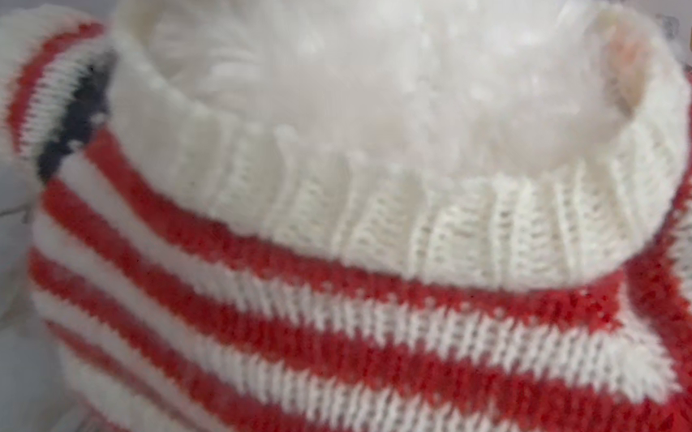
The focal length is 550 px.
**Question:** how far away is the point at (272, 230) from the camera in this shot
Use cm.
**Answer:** approx. 7.6 centimeters

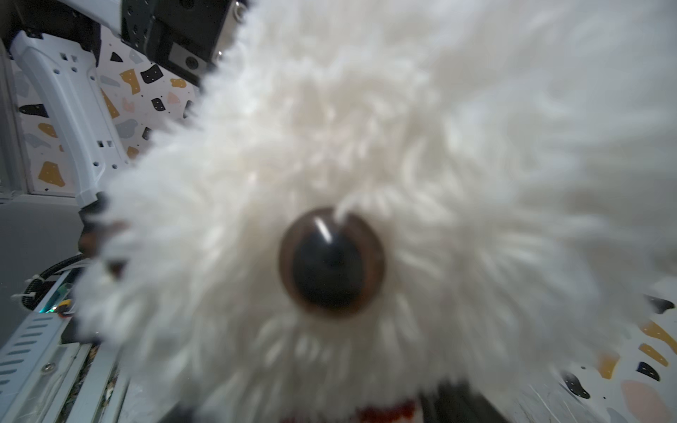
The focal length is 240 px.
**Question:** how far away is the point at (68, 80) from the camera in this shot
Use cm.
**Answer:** approx. 28.4 centimeters

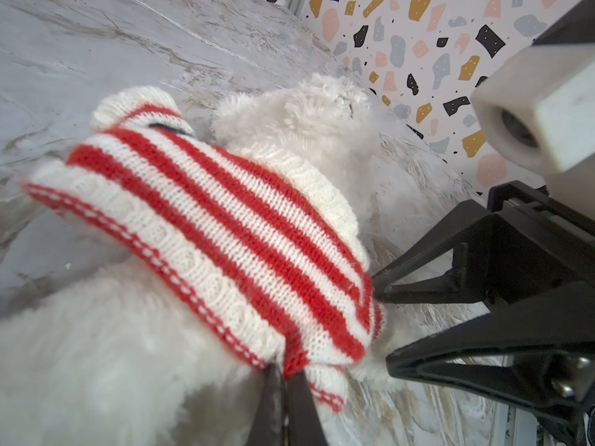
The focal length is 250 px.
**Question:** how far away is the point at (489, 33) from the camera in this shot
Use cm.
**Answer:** approx. 50.4 centimeters

